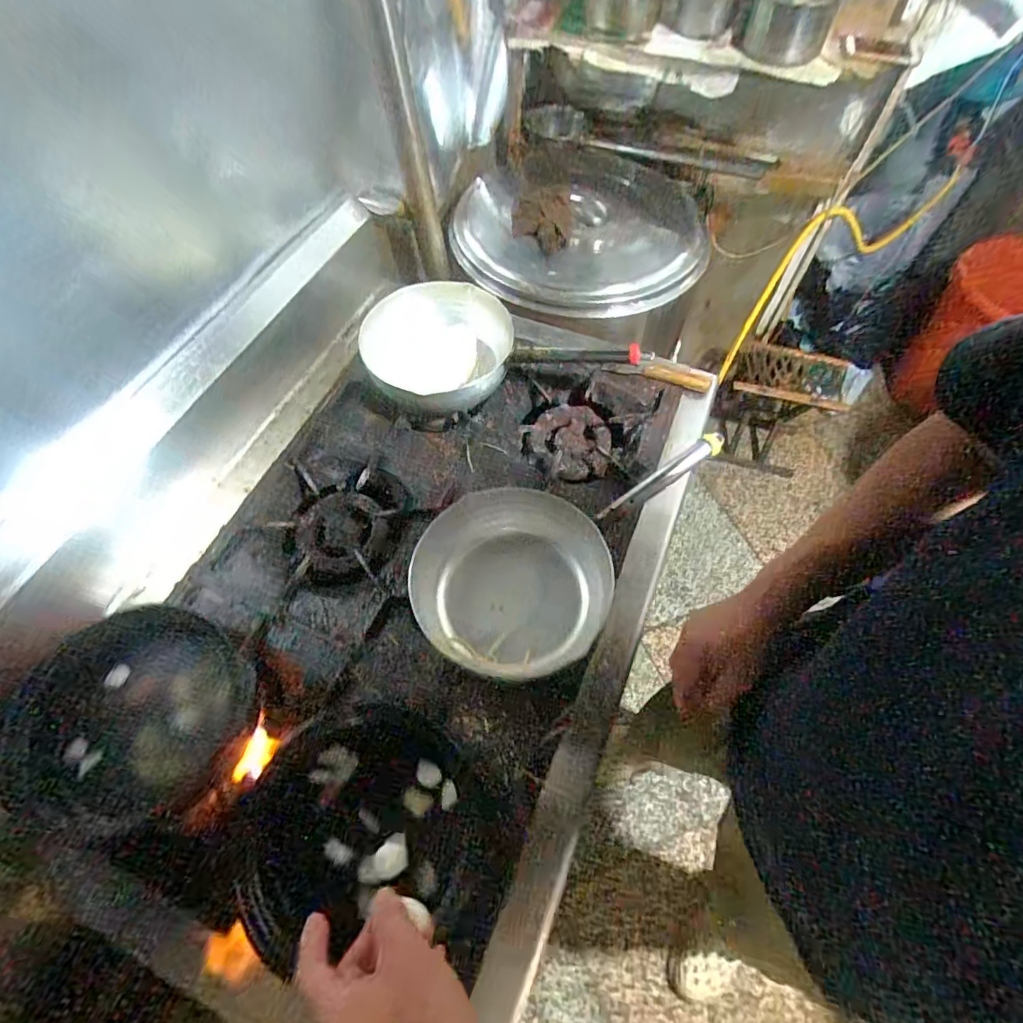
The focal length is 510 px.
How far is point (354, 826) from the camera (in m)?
0.490
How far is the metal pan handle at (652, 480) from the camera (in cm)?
66.3
